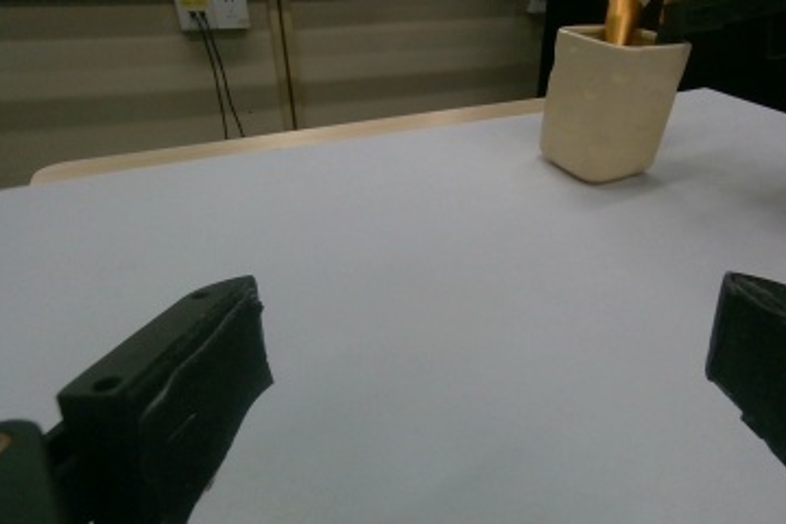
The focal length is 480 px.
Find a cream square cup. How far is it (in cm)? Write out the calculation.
Location: (614, 81)
Edges: (597, 181), (623, 46)
Size in pixels = sqrt((623 - 597)**2 + (181 - 46)**2) = 137 px
Physical size ~ 10.2 cm
Depth = focal length * physical size / size in pixels = 480 * 10.2 / 137 = 35.7 cm
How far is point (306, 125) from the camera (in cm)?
153.6
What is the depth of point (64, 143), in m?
1.202
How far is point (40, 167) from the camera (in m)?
1.203
